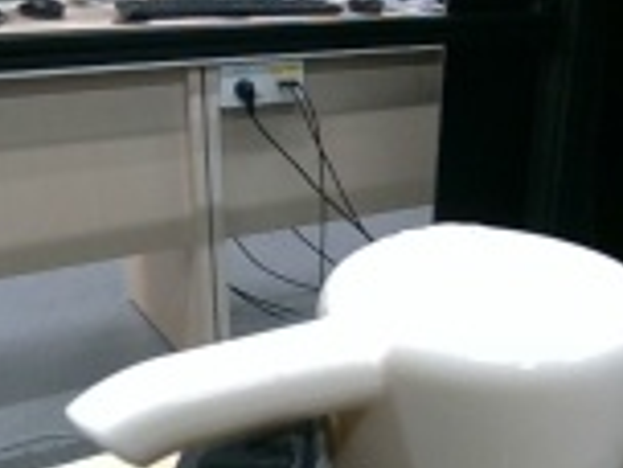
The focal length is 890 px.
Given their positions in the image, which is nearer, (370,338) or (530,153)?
(370,338)

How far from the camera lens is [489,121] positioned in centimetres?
147.1

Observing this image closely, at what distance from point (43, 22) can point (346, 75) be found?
0.562 m

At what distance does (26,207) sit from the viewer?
162.5 cm

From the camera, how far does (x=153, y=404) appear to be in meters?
0.069

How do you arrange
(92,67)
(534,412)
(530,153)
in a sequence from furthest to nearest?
(530,153)
(92,67)
(534,412)

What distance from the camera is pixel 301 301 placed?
2220 millimetres

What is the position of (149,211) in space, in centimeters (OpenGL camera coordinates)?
(-30.1, 3.9, -172.1)

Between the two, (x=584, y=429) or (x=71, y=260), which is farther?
(x=71, y=260)

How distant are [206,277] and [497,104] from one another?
0.683m

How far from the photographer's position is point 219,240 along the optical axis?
5.812ft

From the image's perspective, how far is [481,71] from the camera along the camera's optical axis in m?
1.435

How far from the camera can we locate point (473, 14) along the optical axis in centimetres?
136.0

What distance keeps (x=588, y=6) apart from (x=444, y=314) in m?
1.397

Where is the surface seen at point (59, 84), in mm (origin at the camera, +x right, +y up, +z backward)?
(-423, 250, -1583)

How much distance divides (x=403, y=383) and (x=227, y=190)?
170.0cm

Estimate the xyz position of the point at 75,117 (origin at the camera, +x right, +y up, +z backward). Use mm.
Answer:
(-405, 199, -1613)

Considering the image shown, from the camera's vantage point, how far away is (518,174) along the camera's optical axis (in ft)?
4.963

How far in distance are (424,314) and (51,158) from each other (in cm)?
161.2

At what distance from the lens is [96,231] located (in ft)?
5.542

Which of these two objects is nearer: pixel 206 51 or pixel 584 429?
pixel 584 429

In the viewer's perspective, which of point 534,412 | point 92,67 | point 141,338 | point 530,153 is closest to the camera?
point 534,412

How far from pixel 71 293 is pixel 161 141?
926mm
